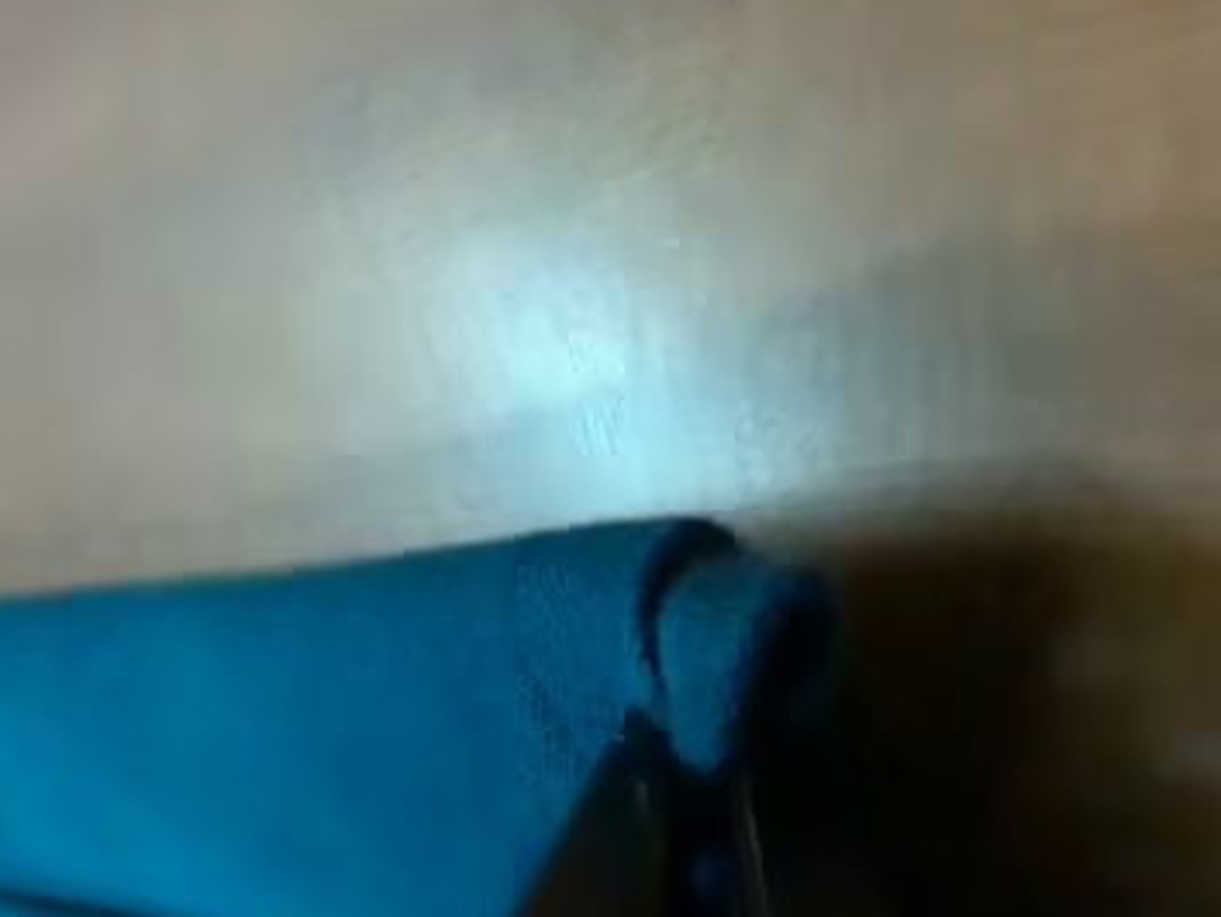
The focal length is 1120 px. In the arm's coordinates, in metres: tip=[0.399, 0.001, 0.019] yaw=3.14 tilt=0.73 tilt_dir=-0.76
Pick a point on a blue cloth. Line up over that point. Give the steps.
Blue cloth: at (194, 777)
Going straight down, the gripper lands at: (873, 693)
Gap right in the picture ≈ -0.105 m
Gap up in the picture ≈ -0.025 m
Picture right, in the arm's axes = (cos(yaw), sin(yaw)) = (cos(3.14), sin(3.14)) = (-1.000, 0.002)
Picture up, in the arm's axes = (-sin(yaw), cos(yaw)) = (-0.002, -1.000)
Move = gap right × picture right + gap up × picture up = -0.105 × (-1.000, 0.002) + (-0.025) × (-0.002, -1.000) = (0.105, 0.025) m
Goal = tip + move = (0.399, 0.001) + (0.105, 0.025) = (0.504, 0.026) m
Distance to move = √(0.105² + 0.025²) = 0.108 m
Lined up already (within 0.02 m)? 0.108 ≥ 0.02, so no
